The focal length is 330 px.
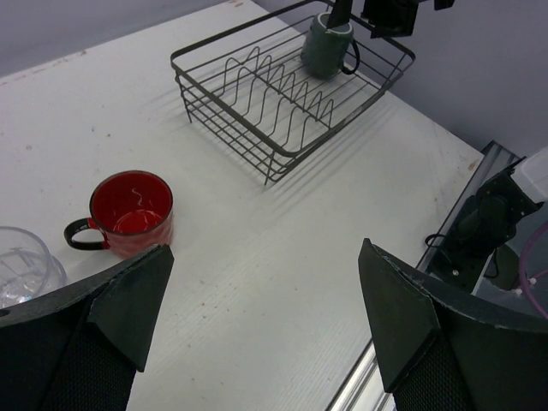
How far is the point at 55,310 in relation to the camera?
0.073 m

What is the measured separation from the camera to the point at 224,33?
0.542m

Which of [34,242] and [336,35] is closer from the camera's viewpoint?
[34,242]

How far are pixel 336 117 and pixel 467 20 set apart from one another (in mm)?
307

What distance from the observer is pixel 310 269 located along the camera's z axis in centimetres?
47.6

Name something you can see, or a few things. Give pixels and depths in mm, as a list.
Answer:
- table (248, 257): 465 mm
- red cup (135, 224): 444 mm

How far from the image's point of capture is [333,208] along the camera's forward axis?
54.3cm

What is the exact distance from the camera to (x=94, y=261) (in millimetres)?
414

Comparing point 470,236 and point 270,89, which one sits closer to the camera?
point 470,236

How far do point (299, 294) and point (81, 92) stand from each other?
487 millimetres

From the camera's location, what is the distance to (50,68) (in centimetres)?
57.1

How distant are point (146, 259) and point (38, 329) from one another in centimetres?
5.5

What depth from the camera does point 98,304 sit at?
88 millimetres

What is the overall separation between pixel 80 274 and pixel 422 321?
1.389 feet

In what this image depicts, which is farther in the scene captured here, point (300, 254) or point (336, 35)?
point (336, 35)

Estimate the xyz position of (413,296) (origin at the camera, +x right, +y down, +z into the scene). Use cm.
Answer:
(3.8, 2.5, 9.5)

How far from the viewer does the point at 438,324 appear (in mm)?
82

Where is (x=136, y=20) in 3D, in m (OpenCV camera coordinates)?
(-0.302, -0.397, 0.698)
